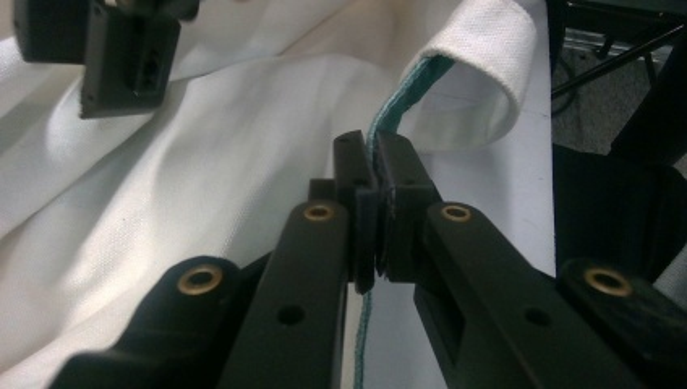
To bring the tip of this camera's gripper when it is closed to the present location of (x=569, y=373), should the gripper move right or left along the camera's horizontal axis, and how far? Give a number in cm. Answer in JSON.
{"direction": "right", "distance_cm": 2.5}

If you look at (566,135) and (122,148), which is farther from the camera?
(566,135)

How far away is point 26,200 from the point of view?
0.158 metres

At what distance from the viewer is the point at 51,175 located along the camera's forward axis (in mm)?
160

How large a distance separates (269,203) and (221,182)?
0.025m

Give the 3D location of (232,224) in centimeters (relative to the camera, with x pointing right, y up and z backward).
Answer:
(-4.9, -1.3, -15.6)

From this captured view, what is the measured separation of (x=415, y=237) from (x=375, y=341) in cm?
7.2

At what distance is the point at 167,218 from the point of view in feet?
0.508

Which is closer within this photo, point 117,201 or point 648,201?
point 117,201

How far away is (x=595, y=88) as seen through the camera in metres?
1.034

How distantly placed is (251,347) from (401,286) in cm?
10.8

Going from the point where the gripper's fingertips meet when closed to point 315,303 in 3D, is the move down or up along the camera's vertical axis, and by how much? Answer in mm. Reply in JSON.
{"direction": "down", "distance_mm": 23}

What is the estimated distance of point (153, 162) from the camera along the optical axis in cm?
16.6

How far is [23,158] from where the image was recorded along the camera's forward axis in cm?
15.7

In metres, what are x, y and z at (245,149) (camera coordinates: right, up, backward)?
(-0.048, 0.022, -0.173)

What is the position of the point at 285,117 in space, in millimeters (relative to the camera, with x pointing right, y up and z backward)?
(-30, 40, -181)

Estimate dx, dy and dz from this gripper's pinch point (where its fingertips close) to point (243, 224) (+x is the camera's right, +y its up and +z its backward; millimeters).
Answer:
(-50, -18, -50)

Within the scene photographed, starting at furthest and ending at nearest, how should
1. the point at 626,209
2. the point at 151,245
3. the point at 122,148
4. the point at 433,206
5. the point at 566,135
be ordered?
the point at 566,135, the point at 626,209, the point at 122,148, the point at 151,245, the point at 433,206

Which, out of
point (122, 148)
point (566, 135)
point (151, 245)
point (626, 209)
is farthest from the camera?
point (566, 135)

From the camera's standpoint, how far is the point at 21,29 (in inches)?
4.70

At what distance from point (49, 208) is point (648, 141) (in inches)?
19.18

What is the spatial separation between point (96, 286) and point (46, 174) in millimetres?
61

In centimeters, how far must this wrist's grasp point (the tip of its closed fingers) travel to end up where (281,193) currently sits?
6.9

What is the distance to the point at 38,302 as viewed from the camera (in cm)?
13.7

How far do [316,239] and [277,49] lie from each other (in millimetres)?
155

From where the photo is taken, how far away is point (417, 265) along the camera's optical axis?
0.089 meters

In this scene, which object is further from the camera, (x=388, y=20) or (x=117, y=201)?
(x=388, y=20)
